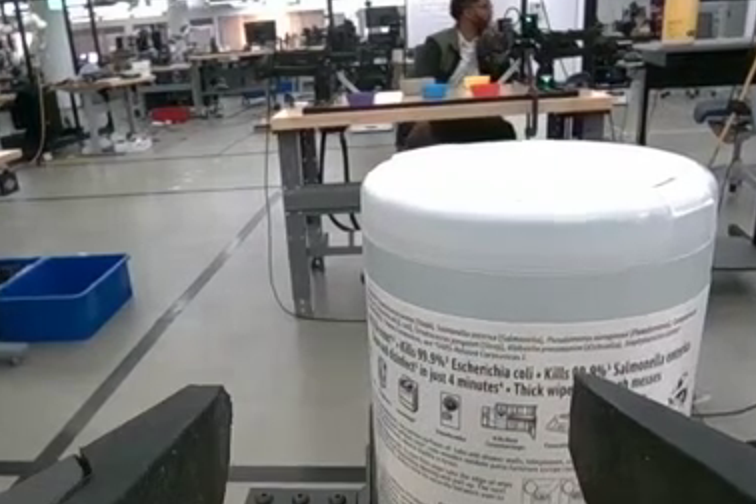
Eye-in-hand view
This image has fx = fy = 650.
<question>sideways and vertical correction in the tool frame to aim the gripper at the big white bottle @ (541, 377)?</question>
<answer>right 4.4cm, then down 2.7cm</answer>
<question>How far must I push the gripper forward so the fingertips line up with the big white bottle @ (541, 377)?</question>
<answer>5.6cm</answer>
